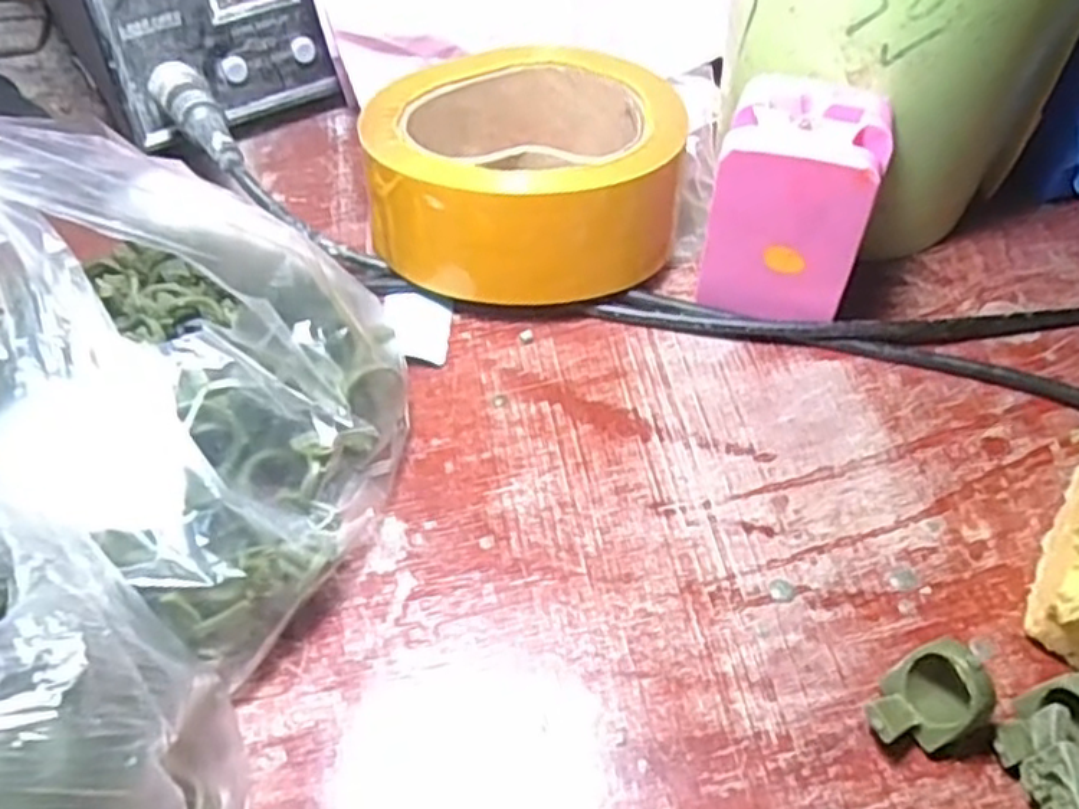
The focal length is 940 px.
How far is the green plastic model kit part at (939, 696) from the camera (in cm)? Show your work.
Edge pixels: (874, 734), (984, 665)
Real span ≈ 3.1 cm
Apparent span = √((984 − 874)² + (734 − 665)²) = 130 px
Distance from the camera = focal length × real span ÷ apparent span = 940 × 3.1 ÷ 130 = 22.4 cm
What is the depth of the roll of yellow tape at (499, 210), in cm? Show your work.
Edge pixels: (357, 134), (689, 134)
Real span ≈ 11.7 cm
Apparent span = 689 − 357 = 332 px
Distance from the camera = focal length × real span ÷ apparent span = 940 × 11.7 ÷ 332 = 33.1 cm
